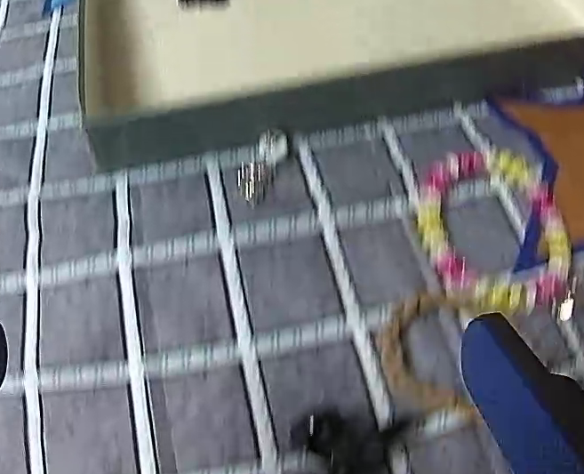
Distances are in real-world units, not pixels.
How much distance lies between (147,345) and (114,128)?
0.280ft

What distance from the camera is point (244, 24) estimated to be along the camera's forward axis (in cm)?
27.9

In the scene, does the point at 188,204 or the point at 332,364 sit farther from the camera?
the point at 188,204

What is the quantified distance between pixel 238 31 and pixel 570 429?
254mm

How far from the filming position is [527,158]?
0.234m

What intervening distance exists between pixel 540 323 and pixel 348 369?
0.249 ft

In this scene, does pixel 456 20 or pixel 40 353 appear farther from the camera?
pixel 456 20

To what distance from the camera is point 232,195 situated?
22.4cm

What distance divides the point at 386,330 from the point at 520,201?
8.7 centimetres

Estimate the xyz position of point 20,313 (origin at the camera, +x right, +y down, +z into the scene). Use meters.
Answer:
(-0.104, 0.033, 0.194)

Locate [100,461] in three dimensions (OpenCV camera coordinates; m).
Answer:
(-0.062, 0.078, 0.168)

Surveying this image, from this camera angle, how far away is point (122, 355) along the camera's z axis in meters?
0.188

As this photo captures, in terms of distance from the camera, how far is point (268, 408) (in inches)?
7.08

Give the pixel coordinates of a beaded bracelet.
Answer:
[490,231]

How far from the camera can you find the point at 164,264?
0.206m

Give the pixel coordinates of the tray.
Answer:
[316, 107]

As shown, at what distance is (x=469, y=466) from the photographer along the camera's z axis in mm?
168

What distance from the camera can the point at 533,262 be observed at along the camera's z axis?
0.208 m

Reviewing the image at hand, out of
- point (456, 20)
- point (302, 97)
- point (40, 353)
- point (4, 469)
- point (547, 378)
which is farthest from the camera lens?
point (456, 20)
